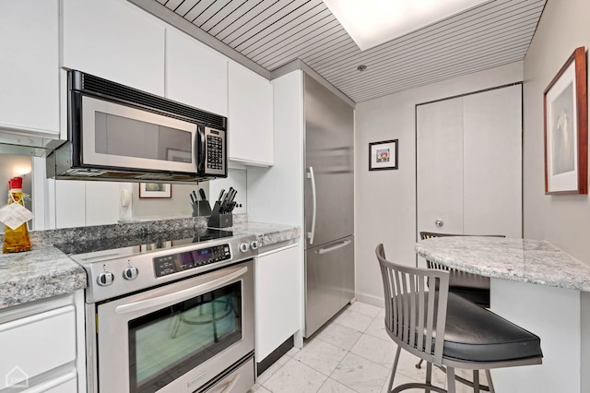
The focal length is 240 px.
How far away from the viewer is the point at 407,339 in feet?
3.33

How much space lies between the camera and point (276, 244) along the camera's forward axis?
1.86 metres

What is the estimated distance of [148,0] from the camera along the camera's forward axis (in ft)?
4.77

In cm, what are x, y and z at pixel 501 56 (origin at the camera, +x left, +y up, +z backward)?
(-172, 117, -203)

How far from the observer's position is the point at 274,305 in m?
1.78

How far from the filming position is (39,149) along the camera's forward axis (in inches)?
50.4

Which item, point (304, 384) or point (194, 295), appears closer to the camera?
point (194, 295)

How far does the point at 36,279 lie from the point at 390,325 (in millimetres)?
1366

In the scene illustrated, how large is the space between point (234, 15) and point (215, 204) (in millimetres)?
1319

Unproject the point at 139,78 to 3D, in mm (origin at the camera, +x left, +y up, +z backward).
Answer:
(866, 655, -1353)

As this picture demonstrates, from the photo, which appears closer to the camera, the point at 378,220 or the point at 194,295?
the point at 194,295

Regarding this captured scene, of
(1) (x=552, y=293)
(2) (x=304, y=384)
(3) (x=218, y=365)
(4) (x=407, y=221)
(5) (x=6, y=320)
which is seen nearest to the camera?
(5) (x=6, y=320)

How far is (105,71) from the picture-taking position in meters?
1.23

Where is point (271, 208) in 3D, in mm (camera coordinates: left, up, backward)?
(217, -106, -2242)

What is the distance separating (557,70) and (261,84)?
1.90 metres

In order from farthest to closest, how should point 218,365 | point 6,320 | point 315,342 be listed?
point 315,342 > point 218,365 > point 6,320

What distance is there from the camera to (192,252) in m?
1.24

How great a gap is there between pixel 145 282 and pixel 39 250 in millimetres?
580

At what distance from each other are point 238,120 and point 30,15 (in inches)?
43.8

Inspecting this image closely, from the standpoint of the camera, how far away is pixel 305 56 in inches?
80.3

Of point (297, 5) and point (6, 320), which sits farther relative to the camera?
point (297, 5)

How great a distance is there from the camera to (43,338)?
80 cm

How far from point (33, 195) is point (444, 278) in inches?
78.4
